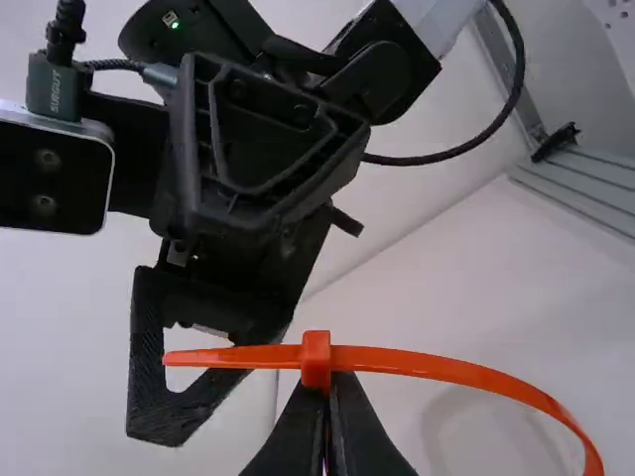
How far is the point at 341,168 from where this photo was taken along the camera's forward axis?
121 mm

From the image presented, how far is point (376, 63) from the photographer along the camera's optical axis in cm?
21.3

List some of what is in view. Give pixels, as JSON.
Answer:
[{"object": "long strap", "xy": [477, 377]}]

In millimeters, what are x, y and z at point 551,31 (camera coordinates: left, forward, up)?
(-454, 773, 425)

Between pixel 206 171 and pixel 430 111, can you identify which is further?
pixel 430 111

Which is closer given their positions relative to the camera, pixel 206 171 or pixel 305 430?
pixel 305 430

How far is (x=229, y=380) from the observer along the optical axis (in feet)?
0.40

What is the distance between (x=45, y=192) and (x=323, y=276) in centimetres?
92.5

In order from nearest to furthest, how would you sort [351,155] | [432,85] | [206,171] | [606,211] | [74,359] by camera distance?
[206,171], [351,155], [74,359], [606,211], [432,85]

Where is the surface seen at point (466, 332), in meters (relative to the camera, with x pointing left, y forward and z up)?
(-0.228, 0.626, -0.148)

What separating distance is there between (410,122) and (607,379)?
0.64 m

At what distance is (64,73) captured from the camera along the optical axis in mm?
137

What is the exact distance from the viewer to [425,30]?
23.4 centimetres

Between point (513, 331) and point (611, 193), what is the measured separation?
0.29 m

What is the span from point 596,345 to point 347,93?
1.544 feet

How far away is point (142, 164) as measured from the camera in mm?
163

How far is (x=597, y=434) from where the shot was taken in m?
0.41

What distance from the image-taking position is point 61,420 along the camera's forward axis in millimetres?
520
